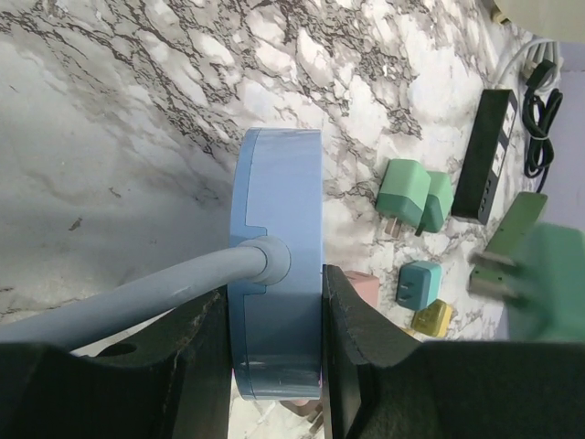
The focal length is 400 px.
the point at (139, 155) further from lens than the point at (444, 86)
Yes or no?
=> No.
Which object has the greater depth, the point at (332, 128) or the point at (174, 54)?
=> The point at (332, 128).
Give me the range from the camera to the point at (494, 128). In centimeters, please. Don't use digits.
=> Forty-five centimetres.
